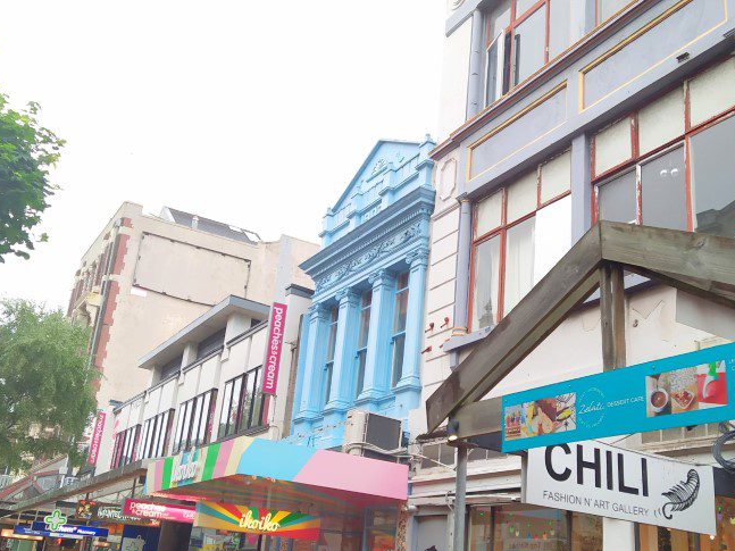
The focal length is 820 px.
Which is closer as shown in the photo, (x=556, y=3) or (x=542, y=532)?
(x=542, y=532)

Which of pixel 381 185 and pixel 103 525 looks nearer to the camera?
pixel 381 185

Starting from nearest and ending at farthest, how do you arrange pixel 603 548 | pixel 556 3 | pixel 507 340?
pixel 507 340
pixel 603 548
pixel 556 3

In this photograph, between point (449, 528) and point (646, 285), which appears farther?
point (449, 528)

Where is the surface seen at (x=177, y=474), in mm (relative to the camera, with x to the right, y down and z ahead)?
(-3360, 3524, 14557)

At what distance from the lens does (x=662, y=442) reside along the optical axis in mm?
8630

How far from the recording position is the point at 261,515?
1537 cm

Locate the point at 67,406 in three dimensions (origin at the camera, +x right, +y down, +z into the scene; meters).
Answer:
(-10.40, 4.54, 28.57)

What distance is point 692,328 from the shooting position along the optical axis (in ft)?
28.6

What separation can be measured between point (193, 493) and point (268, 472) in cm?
475

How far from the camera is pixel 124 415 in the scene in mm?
36147

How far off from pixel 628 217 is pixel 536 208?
2034 millimetres

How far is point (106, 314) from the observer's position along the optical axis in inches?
1684

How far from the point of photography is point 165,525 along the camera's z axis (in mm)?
25552

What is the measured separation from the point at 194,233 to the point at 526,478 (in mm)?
41349

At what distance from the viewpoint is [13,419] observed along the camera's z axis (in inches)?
1084

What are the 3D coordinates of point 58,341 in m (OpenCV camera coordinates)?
(-10.70, 2.29, 28.56)

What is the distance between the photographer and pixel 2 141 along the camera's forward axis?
36.5 feet

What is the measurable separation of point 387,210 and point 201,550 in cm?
1244

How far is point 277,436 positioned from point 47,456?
15.2 meters

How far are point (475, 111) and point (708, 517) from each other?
8851mm

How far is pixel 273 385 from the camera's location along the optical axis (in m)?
20.5

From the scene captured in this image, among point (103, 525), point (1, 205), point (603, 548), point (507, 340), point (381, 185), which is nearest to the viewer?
point (507, 340)
